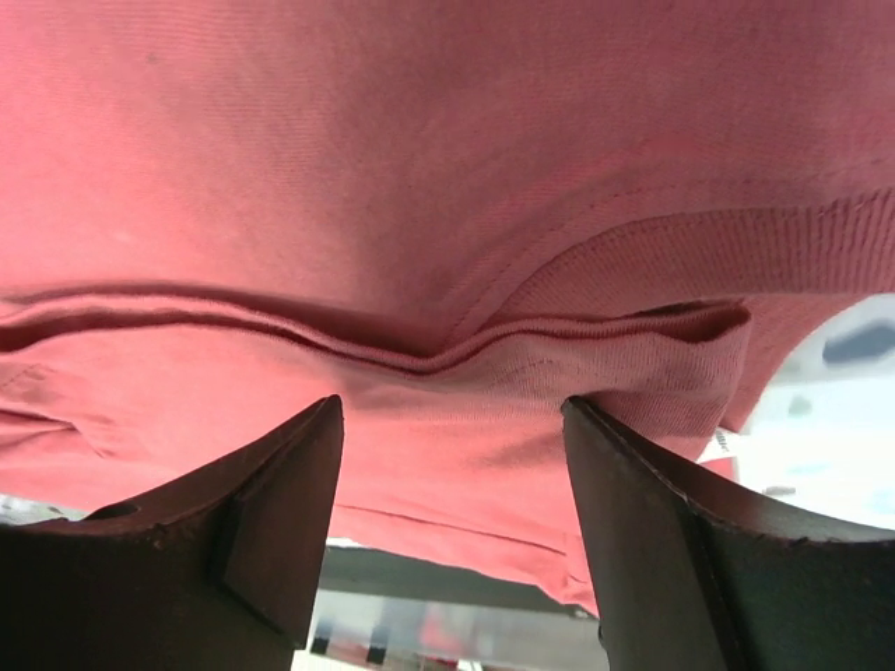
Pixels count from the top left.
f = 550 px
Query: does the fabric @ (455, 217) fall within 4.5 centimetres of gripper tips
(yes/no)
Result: No
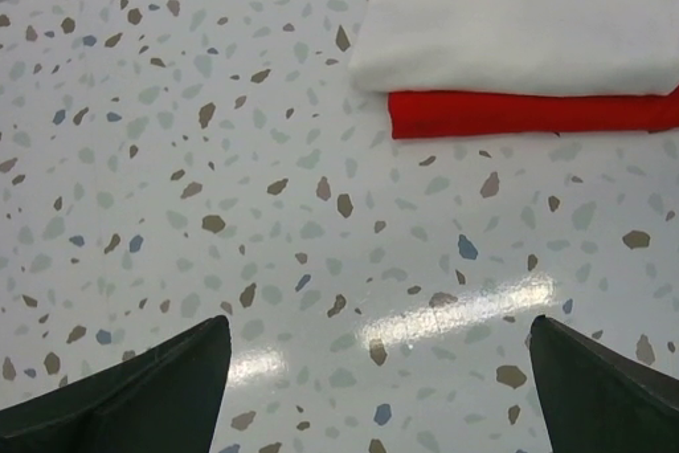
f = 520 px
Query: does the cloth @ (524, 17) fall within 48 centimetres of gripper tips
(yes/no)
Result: Yes
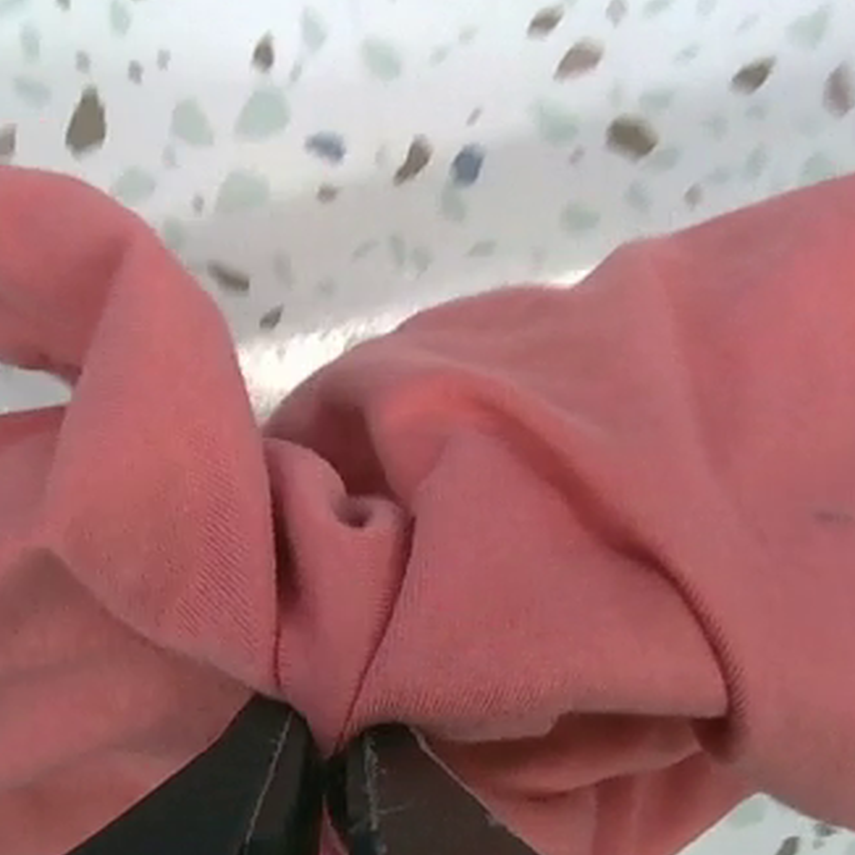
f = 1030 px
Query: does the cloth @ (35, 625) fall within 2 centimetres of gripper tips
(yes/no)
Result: No
